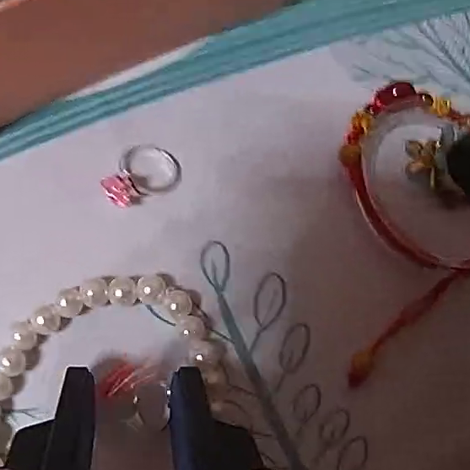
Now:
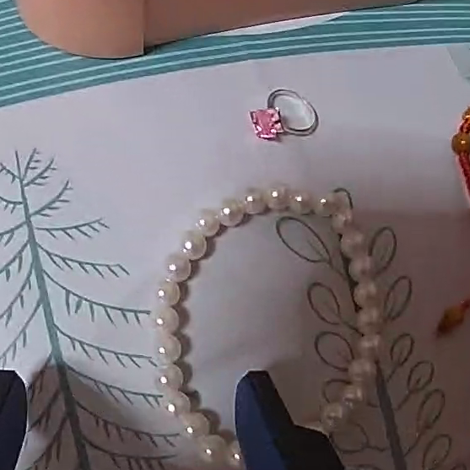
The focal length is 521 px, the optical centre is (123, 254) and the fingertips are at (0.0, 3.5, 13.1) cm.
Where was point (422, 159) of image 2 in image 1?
[308, 186]
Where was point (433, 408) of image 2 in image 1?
[355, 457]
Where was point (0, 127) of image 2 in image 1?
out of view
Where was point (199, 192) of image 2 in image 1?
[60, 276]
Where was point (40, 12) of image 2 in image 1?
out of view
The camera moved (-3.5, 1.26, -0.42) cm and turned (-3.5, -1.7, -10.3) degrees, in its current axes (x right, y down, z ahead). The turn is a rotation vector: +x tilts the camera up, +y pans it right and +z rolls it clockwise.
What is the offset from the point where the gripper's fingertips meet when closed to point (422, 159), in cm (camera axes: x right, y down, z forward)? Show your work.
Same point in image 1: (308, 186)
Lens distortion: too large to triangulate
Estimated depth ~ 14.9 cm
Right of the camera ~ 9.8 cm
Down from the camera ~ -3.1 cm
From the fingertips = (right, down, depth) - fingertips = (9.8, -3.1, 14.9) - (0.0, 3.5, 13.1) = (9.8, -6.6, 1.8) cm
If I closed now, would that point be between the fingertips? no
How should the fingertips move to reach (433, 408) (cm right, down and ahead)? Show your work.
Same point in image 1: (355, 457)
Lens distortion: too large to triangulate
Estimated depth ~ 12.8 cm
Right of the camera ~ 9.1 cm
Down from the camera ~ 4.5 cm
From the fingertips = (right, down, depth) - fingertips = (9.1, 4.5, 12.8) - (0.0, 3.5, 13.1) = (9.1, 1.0, -0.3) cm
If I closed now, would that point be between the fingertips? no
